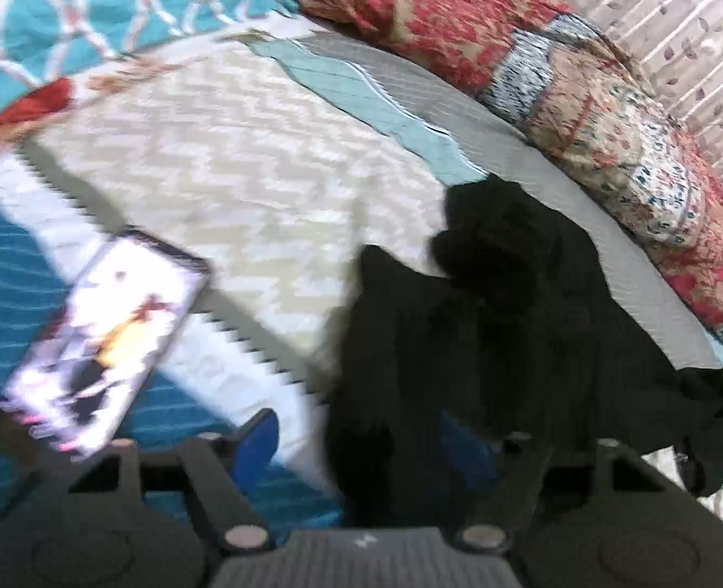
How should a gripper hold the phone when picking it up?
Gently by its edges, without pressing the screen.
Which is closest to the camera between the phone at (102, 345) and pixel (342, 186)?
phone at (102, 345)
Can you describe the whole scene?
A dark, crumpled piece of fabric lies on a patterned bedspread or similar cloth, with a phone to its left showing a bright, colourful screen. Red, floral-patterned fabric runs along the upper right, and part of a dark gripper with blue details is visible at the bottom.
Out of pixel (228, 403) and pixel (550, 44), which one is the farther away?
pixel (550, 44)
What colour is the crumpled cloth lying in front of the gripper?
The crumpled cloth is black.
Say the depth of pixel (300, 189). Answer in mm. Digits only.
297
